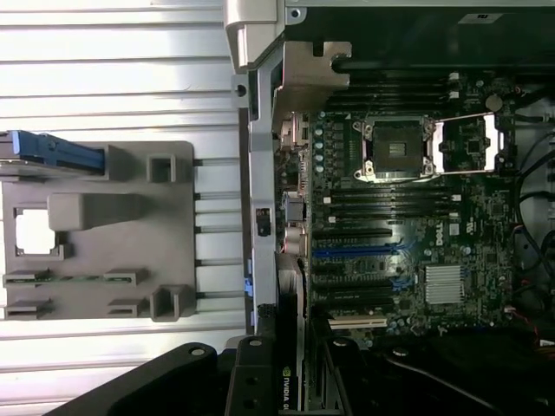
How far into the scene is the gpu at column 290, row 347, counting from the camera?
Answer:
0.137 m.
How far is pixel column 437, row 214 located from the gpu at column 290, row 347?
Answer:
0.318 m.
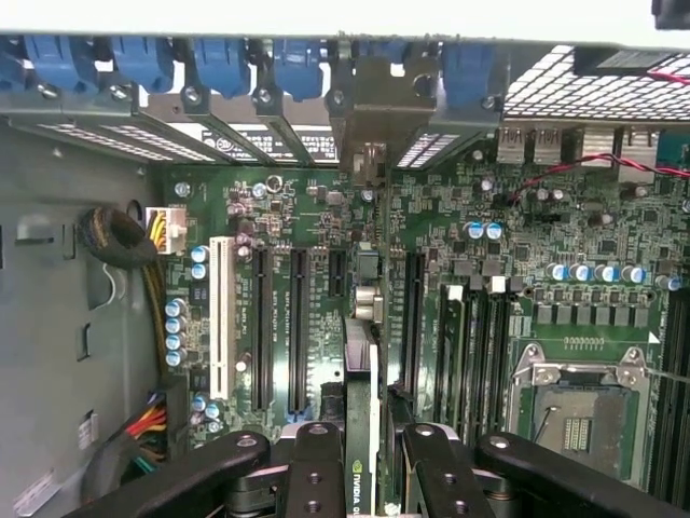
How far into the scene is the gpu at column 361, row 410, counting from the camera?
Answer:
0.125 m.
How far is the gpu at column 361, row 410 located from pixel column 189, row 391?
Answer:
0.145 m.
